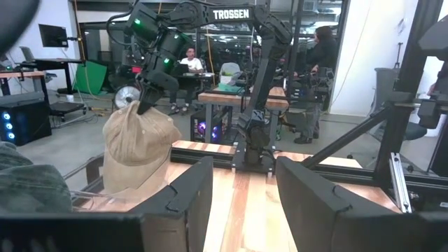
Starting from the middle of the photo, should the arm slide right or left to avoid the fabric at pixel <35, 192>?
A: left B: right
B
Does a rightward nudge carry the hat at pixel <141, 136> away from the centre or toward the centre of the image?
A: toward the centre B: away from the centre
A
